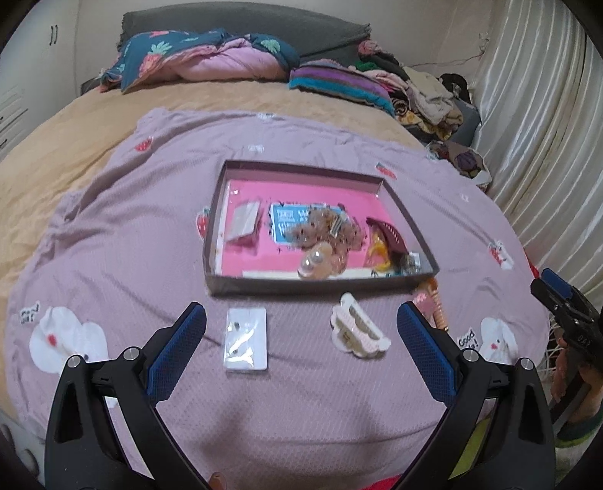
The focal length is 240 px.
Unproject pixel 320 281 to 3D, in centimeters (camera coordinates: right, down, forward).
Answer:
(2.0, 3.8, 24.4)

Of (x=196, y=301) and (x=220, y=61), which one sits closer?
(x=196, y=301)

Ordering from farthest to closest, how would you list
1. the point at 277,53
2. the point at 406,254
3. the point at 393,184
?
1. the point at 277,53
2. the point at 393,184
3. the point at 406,254

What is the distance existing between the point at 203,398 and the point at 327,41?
2231mm

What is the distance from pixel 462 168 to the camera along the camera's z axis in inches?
52.28

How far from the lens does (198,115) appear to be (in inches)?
19.92

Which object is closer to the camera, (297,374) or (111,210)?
(297,374)

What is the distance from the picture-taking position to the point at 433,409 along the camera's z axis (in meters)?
0.193

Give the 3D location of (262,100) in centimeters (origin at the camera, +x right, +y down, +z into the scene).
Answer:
(-14.7, -54.5, 76.5)

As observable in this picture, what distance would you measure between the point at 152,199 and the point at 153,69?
1019mm

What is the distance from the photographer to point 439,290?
1.031 ft

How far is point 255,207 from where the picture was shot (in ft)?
1.043

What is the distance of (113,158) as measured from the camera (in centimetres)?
34.8

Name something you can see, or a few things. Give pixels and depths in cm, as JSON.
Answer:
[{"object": "earring card", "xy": [246, 339], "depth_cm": 20.7}, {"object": "tray", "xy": [319, 285], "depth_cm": 25.0}]

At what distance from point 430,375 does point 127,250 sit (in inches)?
12.86

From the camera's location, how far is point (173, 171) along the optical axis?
0.348m

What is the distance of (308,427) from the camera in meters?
0.168

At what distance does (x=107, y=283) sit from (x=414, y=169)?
0.730 meters
